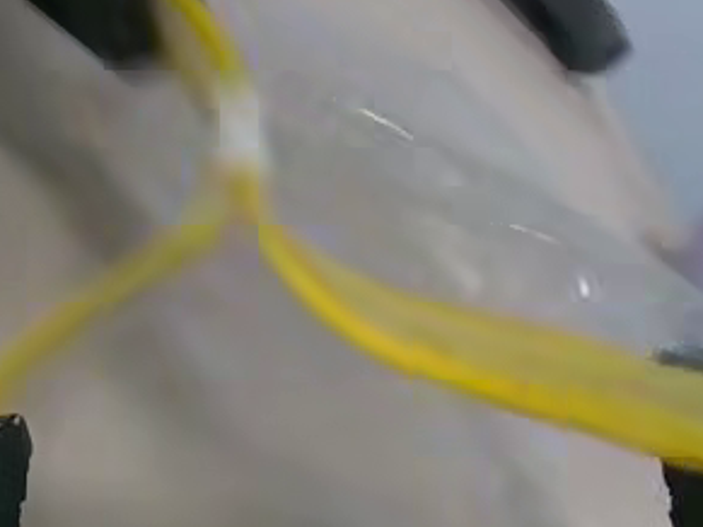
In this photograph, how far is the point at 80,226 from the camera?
14.3 cm

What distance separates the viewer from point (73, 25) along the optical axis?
13.2 cm

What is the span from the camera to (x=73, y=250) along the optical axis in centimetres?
13.9

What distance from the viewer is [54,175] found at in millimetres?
144

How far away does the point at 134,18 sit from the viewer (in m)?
0.131

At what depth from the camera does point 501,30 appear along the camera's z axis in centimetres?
49.5
